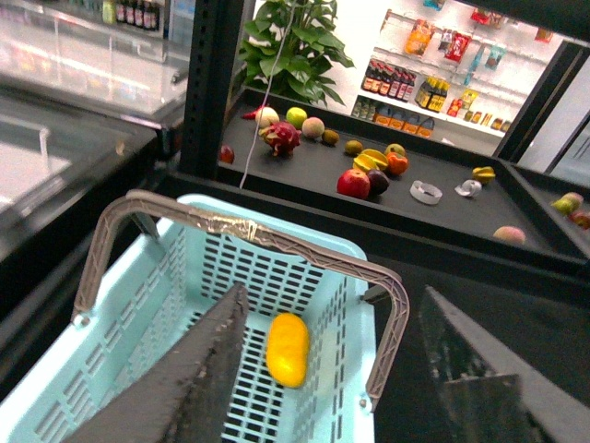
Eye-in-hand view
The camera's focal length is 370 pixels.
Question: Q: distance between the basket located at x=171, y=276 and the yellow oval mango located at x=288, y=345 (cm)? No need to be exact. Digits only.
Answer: 20

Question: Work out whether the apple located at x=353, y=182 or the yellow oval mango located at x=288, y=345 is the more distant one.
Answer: apple

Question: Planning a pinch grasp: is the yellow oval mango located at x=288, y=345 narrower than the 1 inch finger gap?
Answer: nope

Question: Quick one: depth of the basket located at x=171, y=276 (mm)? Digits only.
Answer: 511

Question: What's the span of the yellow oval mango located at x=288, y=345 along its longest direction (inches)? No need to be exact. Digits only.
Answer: 4

